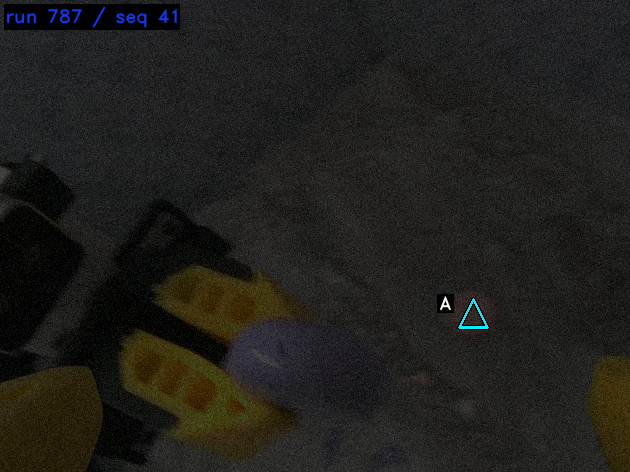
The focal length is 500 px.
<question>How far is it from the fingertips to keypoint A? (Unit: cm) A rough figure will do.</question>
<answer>Roughly 44 cm.</answer>
